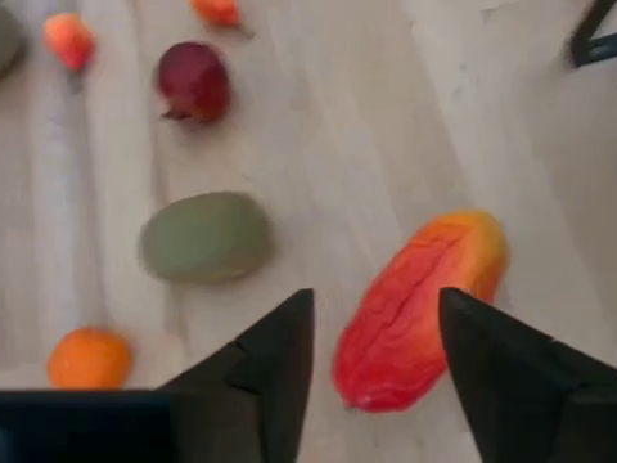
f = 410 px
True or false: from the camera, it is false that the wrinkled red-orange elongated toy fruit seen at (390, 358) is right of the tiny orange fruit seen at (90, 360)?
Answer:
false
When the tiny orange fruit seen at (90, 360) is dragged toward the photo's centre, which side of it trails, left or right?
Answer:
left
